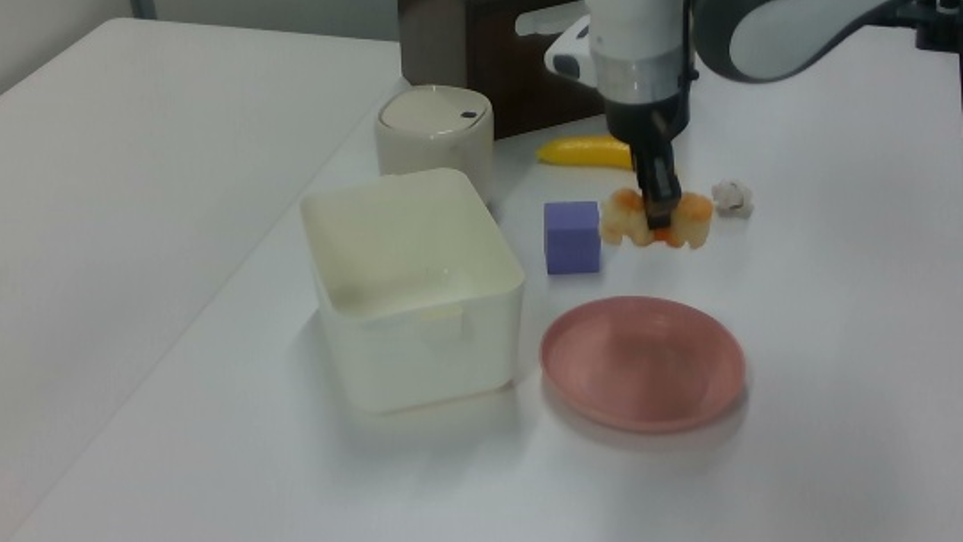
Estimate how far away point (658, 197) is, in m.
0.990
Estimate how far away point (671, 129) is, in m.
0.971
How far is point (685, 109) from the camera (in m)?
0.971
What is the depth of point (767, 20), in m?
0.778
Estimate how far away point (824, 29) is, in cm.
78.6
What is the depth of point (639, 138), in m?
0.976
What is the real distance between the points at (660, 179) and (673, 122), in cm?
5.5
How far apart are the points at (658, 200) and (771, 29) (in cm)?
23.8
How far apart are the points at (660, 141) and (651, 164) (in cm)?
2.5
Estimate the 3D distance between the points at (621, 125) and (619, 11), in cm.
12.9
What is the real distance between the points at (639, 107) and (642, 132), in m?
0.025
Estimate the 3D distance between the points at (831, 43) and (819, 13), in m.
0.036
